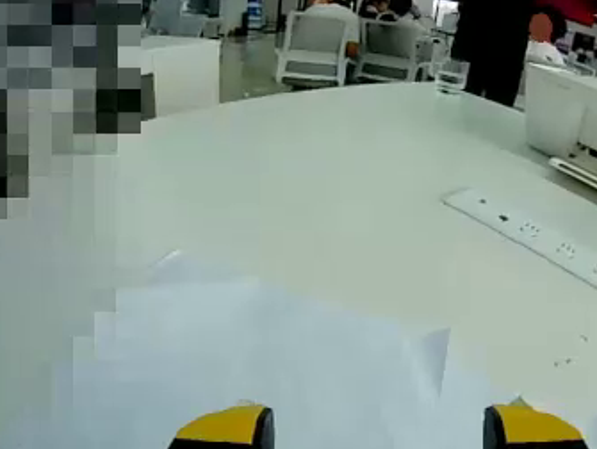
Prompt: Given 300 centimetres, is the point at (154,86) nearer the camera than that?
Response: yes

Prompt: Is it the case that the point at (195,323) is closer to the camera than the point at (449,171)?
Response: yes

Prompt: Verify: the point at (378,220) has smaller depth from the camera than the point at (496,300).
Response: no

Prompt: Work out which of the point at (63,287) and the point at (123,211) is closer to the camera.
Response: point at (63,287)

